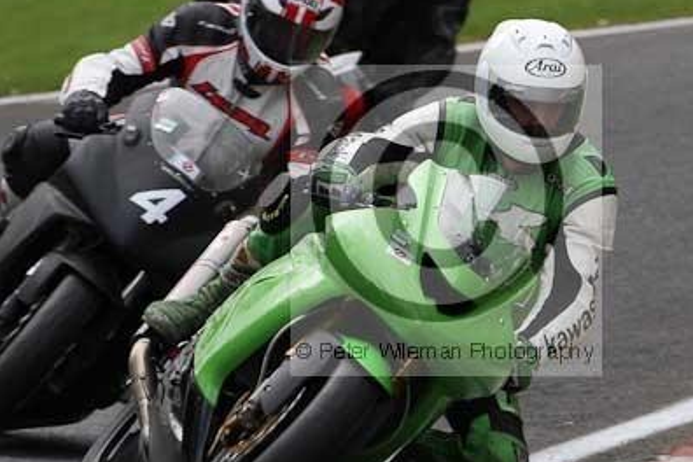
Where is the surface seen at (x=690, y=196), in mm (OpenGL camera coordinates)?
(1628, 162, -24911)

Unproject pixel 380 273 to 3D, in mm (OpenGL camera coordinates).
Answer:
(86, -108, -13274)

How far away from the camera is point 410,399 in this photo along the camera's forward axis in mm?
13360

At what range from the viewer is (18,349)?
53.3 ft

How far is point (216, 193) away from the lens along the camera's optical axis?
16573 mm

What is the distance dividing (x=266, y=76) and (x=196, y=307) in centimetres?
183

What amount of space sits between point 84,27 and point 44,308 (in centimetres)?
1721

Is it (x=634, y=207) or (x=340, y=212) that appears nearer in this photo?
(x=340, y=212)

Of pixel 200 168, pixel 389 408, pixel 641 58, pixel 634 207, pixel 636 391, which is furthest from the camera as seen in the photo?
pixel 641 58

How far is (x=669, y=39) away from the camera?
1249 inches

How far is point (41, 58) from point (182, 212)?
49.3 ft

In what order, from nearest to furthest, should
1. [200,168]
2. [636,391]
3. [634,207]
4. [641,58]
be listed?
[200,168], [636,391], [634,207], [641,58]

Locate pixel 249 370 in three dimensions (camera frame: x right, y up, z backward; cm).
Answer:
(-26, -37, -1392)

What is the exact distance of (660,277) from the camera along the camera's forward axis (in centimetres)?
2265

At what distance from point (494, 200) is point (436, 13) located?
9345 millimetres

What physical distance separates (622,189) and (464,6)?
2448mm

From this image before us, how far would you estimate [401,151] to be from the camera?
46.2 feet

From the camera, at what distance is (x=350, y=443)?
13.1 metres

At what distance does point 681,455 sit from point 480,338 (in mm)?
4451

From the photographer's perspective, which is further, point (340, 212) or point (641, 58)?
point (641, 58)

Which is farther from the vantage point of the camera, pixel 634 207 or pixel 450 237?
pixel 634 207

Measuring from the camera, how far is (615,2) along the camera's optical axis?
34.3 meters

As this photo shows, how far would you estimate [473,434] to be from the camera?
14.1m
